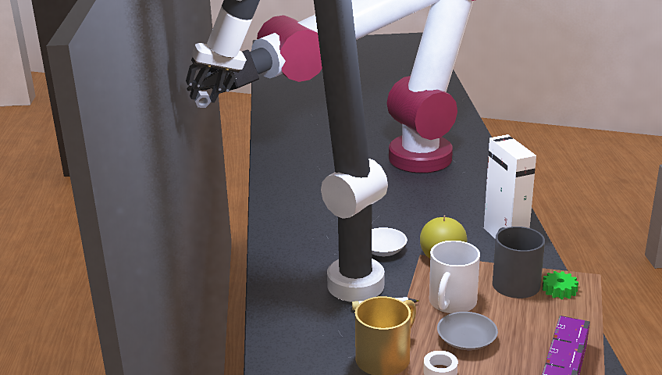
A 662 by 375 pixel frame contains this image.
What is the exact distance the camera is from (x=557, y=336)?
126.0 centimetres

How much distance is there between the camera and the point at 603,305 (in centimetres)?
259.5

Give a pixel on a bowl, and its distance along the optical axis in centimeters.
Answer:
(387, 241), 157.4 centimeters

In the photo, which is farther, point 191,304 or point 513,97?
point 513,97

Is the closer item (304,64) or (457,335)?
(457,335)

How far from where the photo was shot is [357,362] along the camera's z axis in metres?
1.274

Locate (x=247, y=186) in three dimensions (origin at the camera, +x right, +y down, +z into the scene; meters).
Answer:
(-0.318, -0.004, 3.329)

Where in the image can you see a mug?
[383, 343]

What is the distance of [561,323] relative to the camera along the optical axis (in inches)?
50.69

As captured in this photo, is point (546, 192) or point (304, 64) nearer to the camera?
point (304, 64)

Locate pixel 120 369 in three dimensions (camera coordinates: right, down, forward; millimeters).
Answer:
(-235, 204, 983)

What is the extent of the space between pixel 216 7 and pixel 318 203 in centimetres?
251.5

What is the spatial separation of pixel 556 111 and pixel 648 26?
506 millimetres

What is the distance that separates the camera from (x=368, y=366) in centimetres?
125.5

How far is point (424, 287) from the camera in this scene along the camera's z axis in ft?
4.764

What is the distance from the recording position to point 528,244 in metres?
1.449

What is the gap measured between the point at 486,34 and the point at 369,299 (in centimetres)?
260.3

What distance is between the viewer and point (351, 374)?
4.134 feet

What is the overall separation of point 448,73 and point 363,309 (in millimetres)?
668
